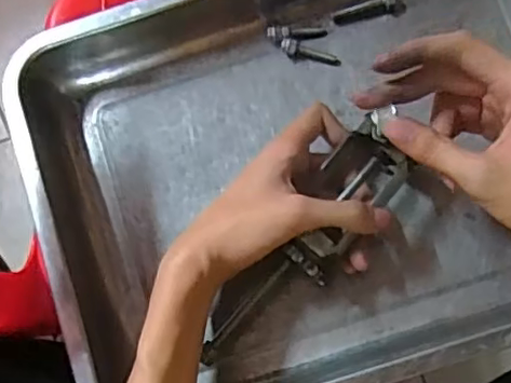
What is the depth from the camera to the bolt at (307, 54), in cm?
44.1
